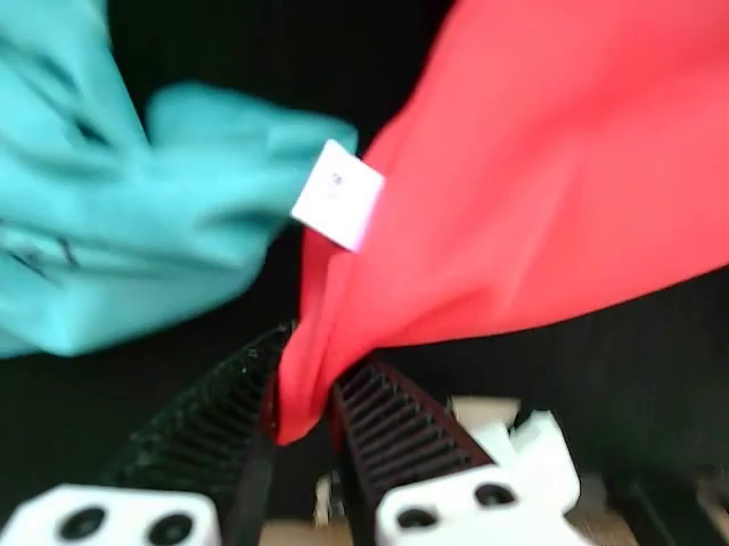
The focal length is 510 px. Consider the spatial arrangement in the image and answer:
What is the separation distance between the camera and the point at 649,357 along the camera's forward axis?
0.255m

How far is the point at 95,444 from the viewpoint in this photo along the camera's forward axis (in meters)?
0.265

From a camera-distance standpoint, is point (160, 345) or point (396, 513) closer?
point (396, 513)

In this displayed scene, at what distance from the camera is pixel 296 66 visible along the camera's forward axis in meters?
0.202

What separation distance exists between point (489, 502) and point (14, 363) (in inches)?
10.30

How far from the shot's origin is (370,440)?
0.096 metres

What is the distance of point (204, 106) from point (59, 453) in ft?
0.648

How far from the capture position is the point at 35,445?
0.269 meters

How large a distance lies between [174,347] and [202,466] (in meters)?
0.170

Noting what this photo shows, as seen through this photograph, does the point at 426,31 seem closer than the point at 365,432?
No

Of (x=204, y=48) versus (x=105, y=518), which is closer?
(x=105, y=518)

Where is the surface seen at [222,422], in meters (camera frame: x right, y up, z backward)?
(-0.027, -0.027, -0.096)

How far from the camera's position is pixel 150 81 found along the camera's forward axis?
0.209 m

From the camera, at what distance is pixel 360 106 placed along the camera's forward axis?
203 millimetres

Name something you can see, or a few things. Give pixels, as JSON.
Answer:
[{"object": "teal shirt", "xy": [103, 228]}, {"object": "white tag", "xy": [336, 209]}]

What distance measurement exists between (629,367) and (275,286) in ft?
0.589

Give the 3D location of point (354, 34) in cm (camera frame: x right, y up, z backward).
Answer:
(-0.4, 9.2, -19.6)

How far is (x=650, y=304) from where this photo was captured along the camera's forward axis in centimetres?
24.4
